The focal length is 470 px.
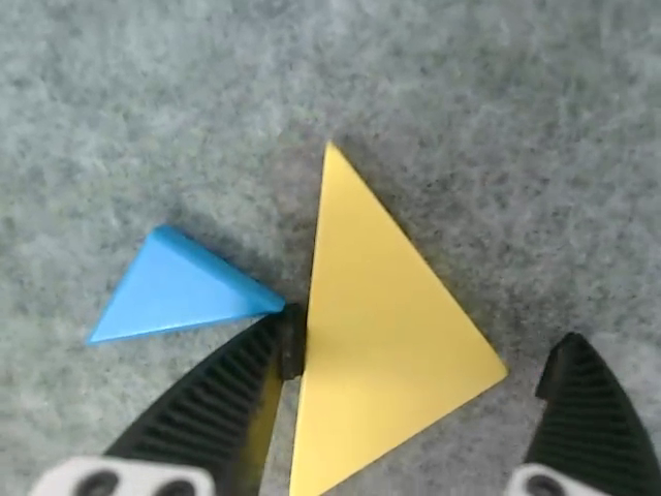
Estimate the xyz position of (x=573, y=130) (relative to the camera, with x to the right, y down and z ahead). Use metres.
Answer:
(0.056, -0.025, 0.106)

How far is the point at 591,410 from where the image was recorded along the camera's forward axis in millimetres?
89

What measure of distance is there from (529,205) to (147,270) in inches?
3.53

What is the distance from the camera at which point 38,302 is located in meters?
0.12

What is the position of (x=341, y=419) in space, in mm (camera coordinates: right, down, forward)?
(4, 45, 119)

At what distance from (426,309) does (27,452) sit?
4.71 inches

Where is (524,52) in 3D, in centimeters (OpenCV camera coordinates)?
(4.2, -4.1, 10.1)

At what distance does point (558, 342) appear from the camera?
0.12 m

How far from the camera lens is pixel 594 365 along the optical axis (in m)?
0.10

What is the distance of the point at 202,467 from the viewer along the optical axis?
7.7cm

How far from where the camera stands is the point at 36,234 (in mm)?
115

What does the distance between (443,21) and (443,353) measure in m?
0.07

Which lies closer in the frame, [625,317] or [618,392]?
[618,392]

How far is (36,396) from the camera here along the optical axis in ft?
0.42

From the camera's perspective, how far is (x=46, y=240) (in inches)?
4.56

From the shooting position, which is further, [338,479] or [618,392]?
[338,479]

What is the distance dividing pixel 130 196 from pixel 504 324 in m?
0.10

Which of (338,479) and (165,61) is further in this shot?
(338,479)

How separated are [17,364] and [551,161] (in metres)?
0.14

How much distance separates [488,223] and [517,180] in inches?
0.47

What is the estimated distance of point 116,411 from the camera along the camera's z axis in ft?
0.42
